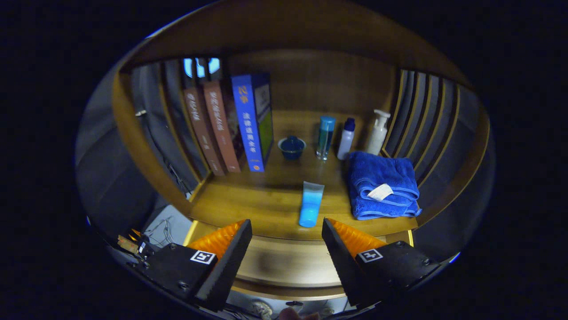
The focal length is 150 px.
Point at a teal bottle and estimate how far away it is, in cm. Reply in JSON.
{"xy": [325, 137], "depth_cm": 37.2}
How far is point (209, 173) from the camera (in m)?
0.373
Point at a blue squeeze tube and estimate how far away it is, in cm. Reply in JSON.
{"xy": [310, 204], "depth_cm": 28.7}
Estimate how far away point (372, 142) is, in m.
0.335
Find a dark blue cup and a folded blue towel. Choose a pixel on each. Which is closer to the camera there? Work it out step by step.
Dark blue cup: pixel (291, 147), depth ~ 41.8 cm
Folded blue towel: pixel (384, 184), depth ~ 23.3 cm
Comparison: 23.3 < 41.8
Closer to the camera: folded blue towel
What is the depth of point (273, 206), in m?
0.302
